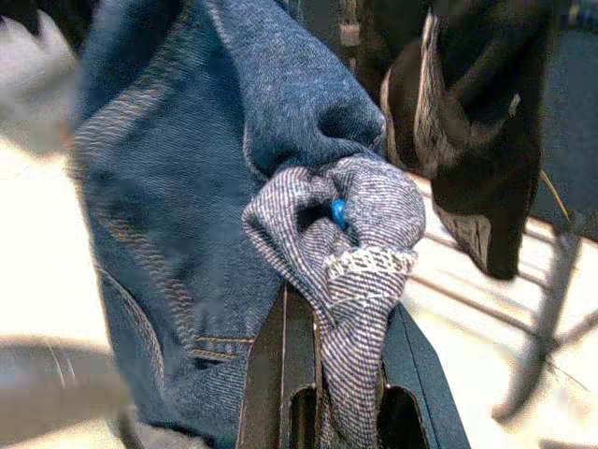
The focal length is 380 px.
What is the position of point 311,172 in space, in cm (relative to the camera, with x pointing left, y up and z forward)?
(-0.3, 1.2, 9.3)

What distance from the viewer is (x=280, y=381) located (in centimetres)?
6.5

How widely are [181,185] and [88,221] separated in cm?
3.6

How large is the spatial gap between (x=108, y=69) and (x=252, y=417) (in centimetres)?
11.1

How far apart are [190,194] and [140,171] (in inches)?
0.67

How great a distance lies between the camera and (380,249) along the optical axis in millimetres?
76

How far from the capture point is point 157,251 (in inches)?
5.14

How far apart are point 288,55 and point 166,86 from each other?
46mm

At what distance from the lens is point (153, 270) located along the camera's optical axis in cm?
13.3

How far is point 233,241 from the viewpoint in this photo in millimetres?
120

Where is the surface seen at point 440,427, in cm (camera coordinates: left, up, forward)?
(-2.4, -3.4, 6.2)

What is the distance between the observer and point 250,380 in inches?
2.63

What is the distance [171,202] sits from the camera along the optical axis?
4.96 inches

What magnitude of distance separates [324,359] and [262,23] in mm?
83

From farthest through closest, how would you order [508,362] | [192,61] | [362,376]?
1. [508,362]
2. [192,61]
3. [362,376]

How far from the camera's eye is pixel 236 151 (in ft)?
0.396

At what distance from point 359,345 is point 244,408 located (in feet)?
0.075

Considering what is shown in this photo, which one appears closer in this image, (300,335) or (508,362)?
(300,335)

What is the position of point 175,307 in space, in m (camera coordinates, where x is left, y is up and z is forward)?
(0.043, -0.030, 0.132)

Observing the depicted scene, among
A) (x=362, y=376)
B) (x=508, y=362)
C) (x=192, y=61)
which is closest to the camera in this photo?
(x=362, y=376)

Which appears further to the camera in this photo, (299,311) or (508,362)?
(508,362)

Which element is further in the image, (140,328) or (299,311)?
(140,328)

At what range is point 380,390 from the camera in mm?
67
